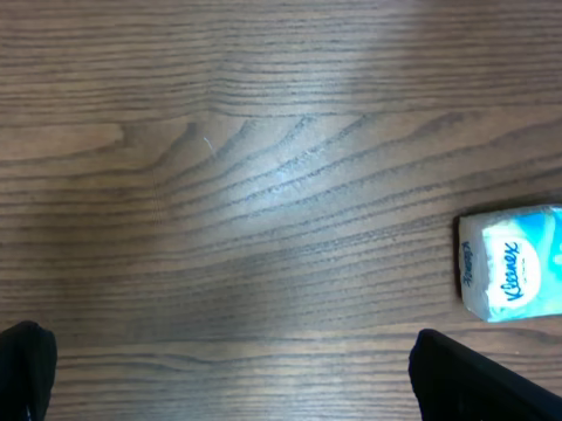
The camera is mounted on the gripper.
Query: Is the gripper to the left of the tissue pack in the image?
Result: Yes
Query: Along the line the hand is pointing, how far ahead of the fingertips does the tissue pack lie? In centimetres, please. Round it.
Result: Approximately 9 cm
